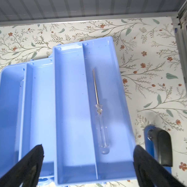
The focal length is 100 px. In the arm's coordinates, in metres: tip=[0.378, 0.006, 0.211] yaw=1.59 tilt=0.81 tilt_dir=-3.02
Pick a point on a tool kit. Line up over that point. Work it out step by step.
Tool kit: at (70, 97)
Going straight down, the gripper lands at: (92, 141)
Offset right in the picture ≈ -0.043 m
Offset up in the picture ≈ 0.075 m
Picture right, in the arm's axes = (cos(yaw), sin(yaw)) = (cos(1.59), sin(1.59)) = (-0.019, 1.000)
Picture up, in the arm's axes = (-sin(yaw), cos(yaw)) = (-1.000, -0.019)
Move = offset right × picture right + offset up × picture up = -0.043 × (-0.019, 1.000) + 0.075 × (-1.000, -0.019) = (-0.074, -0.044) m
New position = tip + move = (0.378, 0.006) + (-0.074, -0.044) = (0.304, -0.038) m
Distance to move = √((-0.074)² + (-0.044)²) = 0.086 m
Lined up before moving (within 0.02 m)? 0.086 ≥ 0.02, so no
